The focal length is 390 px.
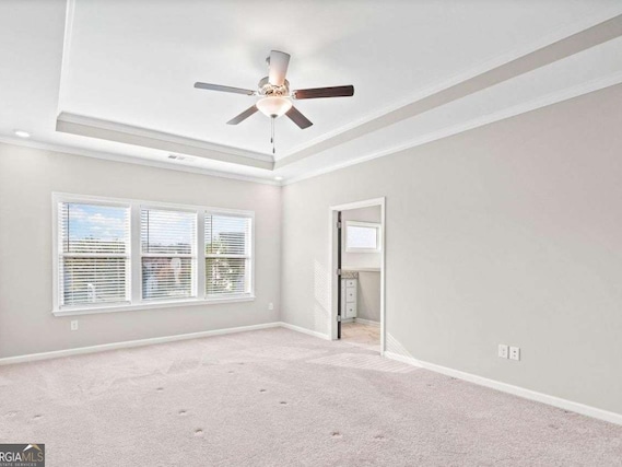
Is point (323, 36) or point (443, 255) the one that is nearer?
point (323, 36)

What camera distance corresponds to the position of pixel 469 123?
3.87 m

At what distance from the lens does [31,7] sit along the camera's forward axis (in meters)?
2.18

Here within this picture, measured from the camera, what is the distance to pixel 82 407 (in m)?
3.30

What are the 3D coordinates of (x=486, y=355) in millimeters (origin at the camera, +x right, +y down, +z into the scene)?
(1715, 1192, 3688)

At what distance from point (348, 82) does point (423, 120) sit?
0.91 m

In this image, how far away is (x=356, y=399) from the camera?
11.1ft

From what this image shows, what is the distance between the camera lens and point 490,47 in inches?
112

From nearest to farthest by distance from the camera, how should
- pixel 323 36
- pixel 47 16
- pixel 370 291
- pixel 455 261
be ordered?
pixel 47 16 < pixel 323 36 < pixel 455 261 < pixel 370 291

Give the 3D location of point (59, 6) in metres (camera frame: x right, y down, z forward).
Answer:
(-1.39, -1.26, 2.18)

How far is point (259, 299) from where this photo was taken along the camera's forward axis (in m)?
6.61

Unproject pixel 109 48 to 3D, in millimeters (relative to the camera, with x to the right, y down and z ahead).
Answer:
(-1508, -1389, 2951)

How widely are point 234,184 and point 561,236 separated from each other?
4738 millimetres

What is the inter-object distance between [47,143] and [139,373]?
3014 mm

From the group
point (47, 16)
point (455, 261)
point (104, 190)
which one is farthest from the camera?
point (104, 190)

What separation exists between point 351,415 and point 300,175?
13.7 ft

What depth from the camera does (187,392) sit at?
3630 mm

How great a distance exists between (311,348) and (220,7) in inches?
163

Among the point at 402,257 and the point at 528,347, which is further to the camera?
the point at 402,257

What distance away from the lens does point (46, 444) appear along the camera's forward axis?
2668 millimetres

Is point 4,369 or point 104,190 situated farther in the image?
point 104,190

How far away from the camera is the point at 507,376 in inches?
138

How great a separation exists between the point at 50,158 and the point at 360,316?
544 centimetres
